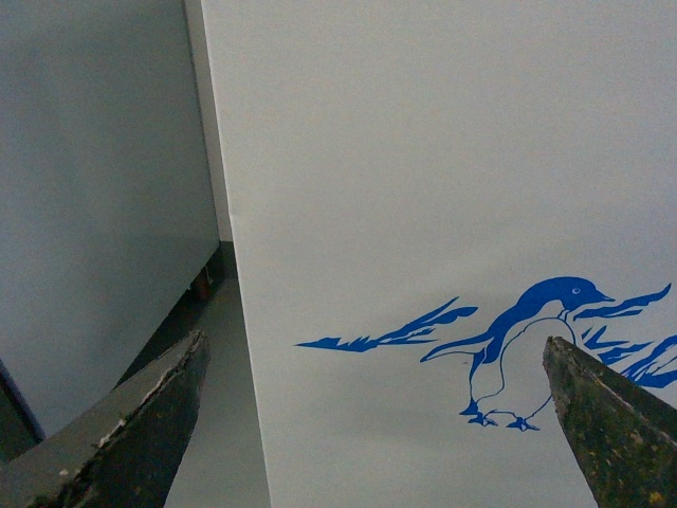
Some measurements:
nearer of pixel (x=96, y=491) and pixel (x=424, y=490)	pixel (x=96, y=491)
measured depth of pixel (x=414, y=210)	22.8cm
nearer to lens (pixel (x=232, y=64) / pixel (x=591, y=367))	pixel (x=591, y=367)
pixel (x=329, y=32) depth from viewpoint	19.0cm
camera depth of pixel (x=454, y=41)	18.7cm
